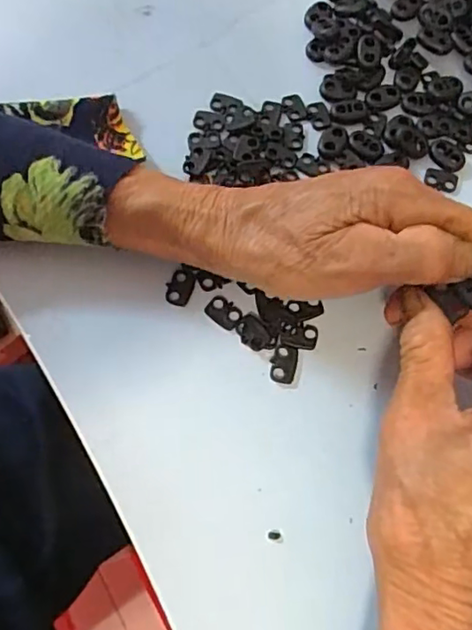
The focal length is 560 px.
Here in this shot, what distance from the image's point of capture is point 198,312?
0.950ft

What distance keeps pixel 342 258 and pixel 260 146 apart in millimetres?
125

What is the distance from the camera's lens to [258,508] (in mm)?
260

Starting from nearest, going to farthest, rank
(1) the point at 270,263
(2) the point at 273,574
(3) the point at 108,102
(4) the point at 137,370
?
1. (1) the point at 270,263
2. (2) the point at 273,574
3. (4) the point at 137,370
4. (3) the point at 108,102

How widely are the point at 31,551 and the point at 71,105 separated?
270 mm

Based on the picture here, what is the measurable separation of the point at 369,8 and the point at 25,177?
22.9cm

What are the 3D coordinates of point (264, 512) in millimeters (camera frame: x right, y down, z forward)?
(14, 86, 259)

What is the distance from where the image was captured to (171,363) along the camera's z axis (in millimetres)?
282

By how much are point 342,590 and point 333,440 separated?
2.38 inches

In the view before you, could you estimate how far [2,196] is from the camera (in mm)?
261

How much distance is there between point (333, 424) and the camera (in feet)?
0.874

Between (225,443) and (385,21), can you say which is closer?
(225,443)

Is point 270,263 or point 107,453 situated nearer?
point 270,263

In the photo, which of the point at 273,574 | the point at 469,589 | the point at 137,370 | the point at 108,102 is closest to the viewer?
the point at 469,589

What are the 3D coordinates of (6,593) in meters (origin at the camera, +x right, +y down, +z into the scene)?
(-0.135, 0.164, 0.372)

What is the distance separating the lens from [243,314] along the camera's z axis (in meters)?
0.287

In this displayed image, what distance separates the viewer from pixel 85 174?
0.252m

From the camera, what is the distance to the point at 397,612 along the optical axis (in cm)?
19.1

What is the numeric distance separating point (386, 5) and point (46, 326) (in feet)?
0.900

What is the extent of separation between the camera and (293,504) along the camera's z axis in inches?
10.18

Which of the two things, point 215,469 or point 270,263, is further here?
point 215,469

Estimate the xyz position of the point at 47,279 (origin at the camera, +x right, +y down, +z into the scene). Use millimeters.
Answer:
(-96, -20, 303)
